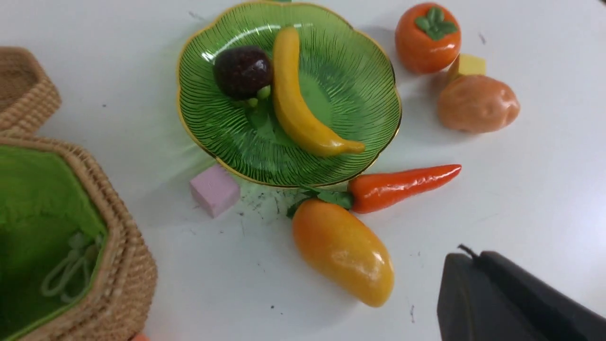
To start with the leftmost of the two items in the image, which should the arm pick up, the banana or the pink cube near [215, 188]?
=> the pink cube
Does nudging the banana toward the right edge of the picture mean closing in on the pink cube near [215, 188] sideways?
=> no
